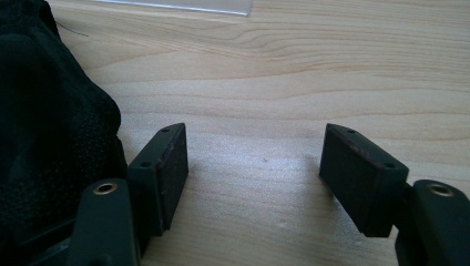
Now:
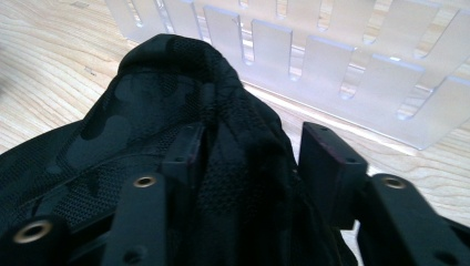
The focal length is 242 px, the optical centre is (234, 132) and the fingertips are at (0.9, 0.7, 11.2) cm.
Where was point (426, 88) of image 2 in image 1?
out of view
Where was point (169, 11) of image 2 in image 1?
out of view
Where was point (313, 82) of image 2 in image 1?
out of view
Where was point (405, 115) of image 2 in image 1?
out of view
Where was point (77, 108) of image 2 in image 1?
out of view
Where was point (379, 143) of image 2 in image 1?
[205, 20]
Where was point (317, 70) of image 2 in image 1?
out of view
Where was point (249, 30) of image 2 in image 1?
out of view
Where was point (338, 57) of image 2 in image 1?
out of view
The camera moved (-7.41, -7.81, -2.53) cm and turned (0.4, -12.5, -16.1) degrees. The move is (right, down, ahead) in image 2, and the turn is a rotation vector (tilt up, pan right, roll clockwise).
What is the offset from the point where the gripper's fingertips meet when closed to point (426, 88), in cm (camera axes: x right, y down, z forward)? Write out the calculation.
Match in image 1: out of view, so can't triangulate
Depth ~ 19.6 cm
Right of the camera ~ 15.7 cm
Down from the camera ~ -3.7 cm
From the fingertips = (right, down, depth) - fingertips = (15.7, -3.7, 19.6) - (0.9, 0.7, 11.2) = (14.8, -4.4, 8.4) cm
Would the fingertips close on that exact spot? no
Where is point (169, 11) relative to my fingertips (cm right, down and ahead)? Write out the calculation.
Match in image 1: out of view, so can't triangulate
Depth ~ 19.2 cm
Right of the camera = (x - centre x) * depth / focal length = (169 - 234) * 19.2 / 242 = -5.2 cm
Down from the camera = (y - centre y) * depth / focal length = (11 - 132) * 19.2 / 242 = -9.6 cm
From the fingertips = (right, down, depth) - fingertips = (-5.2, -9.6, 19.2) - (0.9, 0.7, 11.2) = (-6.1, -10.3, 8.0) cm
Would the fingertips close on that exact spot? no
